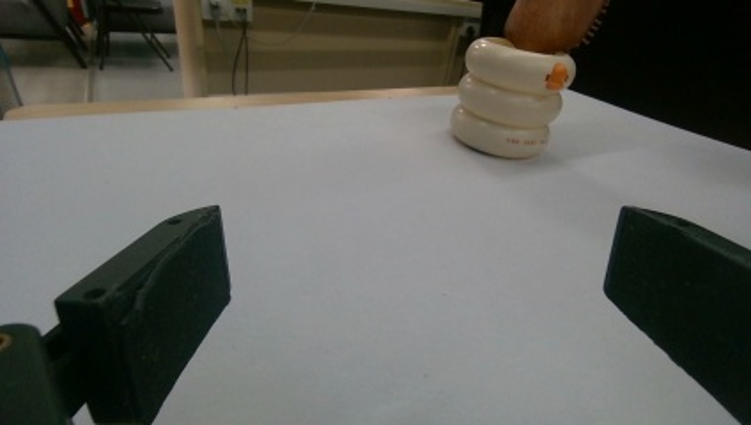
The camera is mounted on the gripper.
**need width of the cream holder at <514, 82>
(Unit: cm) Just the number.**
9.5

